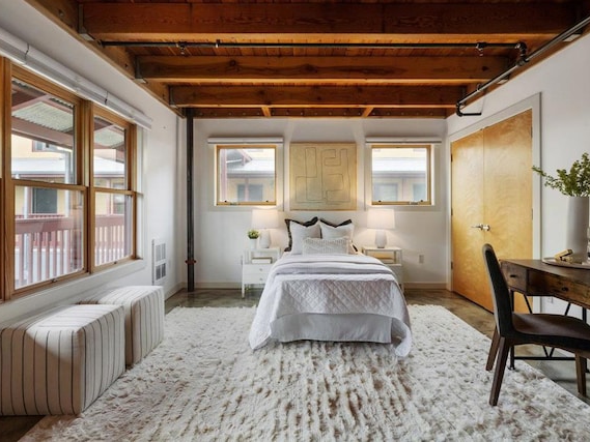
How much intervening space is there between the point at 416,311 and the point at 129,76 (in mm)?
3990

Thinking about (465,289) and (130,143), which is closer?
(130,143)

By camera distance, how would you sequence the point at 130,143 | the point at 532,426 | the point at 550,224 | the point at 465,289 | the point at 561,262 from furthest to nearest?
the point at 465,289, the point at 130,143, the point at 550,224, the point at 561,262, the point at 532,426

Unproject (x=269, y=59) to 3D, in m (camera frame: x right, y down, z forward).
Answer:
(-0.27, -1.71, 3.48)

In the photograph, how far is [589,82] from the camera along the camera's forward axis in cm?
244

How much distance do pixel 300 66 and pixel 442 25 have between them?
1.41m

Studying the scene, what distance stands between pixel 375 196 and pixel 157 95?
328cm

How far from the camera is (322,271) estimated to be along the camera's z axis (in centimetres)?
301

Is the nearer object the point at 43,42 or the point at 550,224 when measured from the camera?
the point at 43,42

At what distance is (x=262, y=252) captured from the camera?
4.60m

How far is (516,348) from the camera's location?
109 inches

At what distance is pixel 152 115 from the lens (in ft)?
13.3

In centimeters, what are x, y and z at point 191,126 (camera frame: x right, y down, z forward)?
(-153, -139, 487)

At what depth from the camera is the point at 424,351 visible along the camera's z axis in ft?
8.70

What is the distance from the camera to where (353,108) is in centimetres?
482

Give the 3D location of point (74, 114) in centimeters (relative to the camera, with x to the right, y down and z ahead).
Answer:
(-182, -88, 274)

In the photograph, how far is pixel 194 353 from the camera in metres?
2.66

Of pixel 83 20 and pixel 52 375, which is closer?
pixel 52 375

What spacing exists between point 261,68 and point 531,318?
10.6 ft

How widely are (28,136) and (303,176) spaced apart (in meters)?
3.29

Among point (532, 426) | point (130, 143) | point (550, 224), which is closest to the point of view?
point (532, 426)

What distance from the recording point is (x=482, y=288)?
12.9ft

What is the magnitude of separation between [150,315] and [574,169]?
337 centimetres
